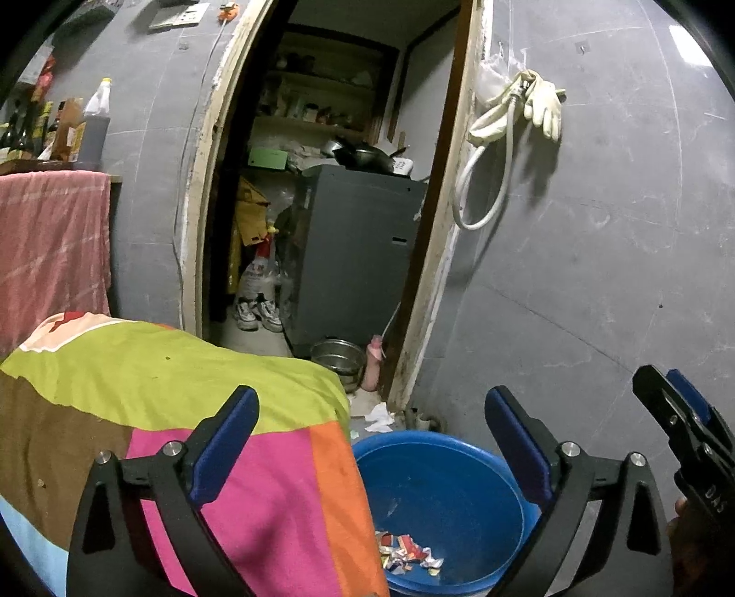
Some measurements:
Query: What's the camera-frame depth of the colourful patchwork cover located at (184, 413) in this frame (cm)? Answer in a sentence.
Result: In camera coordinates, the colourful patchwork cover located at (184, 413) has a depth of 20.2 cm.
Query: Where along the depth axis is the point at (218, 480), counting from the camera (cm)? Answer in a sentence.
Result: The camera is separated from the point at (218, 480) by 6.5 cm.
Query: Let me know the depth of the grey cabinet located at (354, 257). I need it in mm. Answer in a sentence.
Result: The z-distance from the camera to the grey cabinet located at (354, 257) is 1129 mm.
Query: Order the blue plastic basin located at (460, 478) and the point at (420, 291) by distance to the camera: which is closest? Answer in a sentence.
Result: For the blue plastic basin located at (460, 478) versus the point at (420, 291), closer to the camera is the blue plastic basin located at (460, 478).
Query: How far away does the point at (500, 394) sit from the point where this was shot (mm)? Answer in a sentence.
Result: From where the picture was taken, the point at (500, 394) is about 95 mm away.
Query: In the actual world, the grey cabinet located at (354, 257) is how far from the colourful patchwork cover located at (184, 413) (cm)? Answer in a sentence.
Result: From the grey cabinet located at (354, 257) to the colourful patchwork cover located at (184, 413) it is 98.2 cm.
